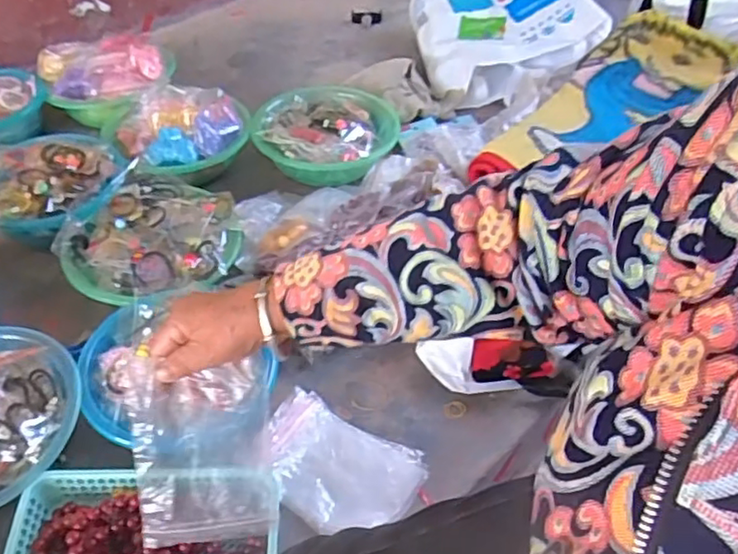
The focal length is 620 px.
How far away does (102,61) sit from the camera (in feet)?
3.724

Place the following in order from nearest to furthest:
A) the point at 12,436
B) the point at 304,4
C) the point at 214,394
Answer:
the point at 214,394
the point at 12,436
the point at 304,4

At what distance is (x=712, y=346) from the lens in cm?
23.9

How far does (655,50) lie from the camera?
114.6 centimetres

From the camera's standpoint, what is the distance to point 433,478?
27.07 inches

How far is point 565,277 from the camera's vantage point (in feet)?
1.253

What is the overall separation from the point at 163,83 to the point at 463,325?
2.783 ft

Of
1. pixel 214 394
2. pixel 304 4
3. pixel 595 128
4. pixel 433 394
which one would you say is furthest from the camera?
pixel 304 4

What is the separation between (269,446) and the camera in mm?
671

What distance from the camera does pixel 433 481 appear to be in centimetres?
68.5

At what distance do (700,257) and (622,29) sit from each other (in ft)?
3.401

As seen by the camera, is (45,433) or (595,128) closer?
(45,433)

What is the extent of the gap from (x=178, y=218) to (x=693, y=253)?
733 mm

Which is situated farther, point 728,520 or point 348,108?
point 348,108

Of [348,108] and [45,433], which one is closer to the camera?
[45,433]

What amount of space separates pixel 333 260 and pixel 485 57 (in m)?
0.910

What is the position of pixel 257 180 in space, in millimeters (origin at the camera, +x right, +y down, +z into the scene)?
(-187, -153, 1048)

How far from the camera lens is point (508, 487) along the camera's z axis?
445mm

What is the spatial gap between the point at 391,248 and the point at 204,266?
1.411ft

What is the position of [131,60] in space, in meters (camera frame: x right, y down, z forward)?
(-0.421, -0.372, 1.129)

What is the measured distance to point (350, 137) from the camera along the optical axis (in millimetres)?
1084

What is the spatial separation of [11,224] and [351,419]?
560mm

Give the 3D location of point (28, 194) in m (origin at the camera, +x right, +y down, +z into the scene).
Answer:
(-0.493, -0.116, 0.885)
